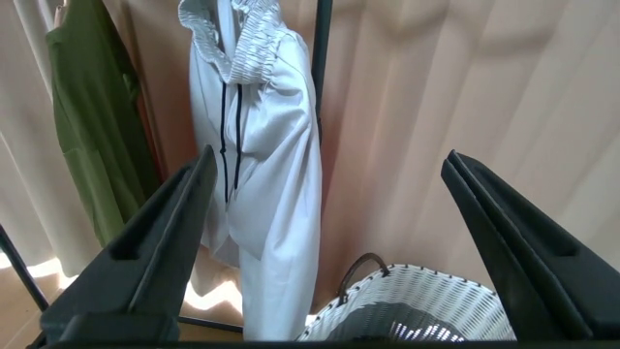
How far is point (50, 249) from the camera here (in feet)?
3.435

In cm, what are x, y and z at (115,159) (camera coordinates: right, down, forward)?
(-27.3, -2.1, 45.0)

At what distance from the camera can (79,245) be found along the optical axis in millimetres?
982

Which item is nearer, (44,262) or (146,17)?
(146,17)

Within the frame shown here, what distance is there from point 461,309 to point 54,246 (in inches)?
47.57

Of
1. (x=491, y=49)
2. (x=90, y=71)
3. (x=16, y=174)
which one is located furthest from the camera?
(x=16, y=174)

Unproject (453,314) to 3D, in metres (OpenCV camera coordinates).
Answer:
(0.344, 0.329, 0.734)

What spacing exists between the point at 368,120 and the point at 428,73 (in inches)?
5.96

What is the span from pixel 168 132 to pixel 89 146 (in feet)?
1.159

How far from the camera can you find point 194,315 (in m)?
1.003

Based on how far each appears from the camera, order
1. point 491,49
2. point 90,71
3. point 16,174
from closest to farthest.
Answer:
point 90,71 → point 491,49 → point 16,174

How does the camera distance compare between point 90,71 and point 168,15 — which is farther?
point 168,15

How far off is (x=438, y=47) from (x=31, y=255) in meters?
1.336

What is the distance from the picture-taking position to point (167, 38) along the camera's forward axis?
1.990 ft

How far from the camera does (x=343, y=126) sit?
0.698 metres

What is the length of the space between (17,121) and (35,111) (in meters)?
0.060

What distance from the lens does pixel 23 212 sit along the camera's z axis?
3.043 feet

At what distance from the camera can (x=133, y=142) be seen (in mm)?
525

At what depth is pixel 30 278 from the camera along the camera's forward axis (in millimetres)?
970

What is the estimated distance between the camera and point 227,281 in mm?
1075

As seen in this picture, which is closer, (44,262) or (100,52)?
(100,52)

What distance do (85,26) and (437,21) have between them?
55.8 centimetres

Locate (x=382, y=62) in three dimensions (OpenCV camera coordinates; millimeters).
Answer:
(149, -221, 627)
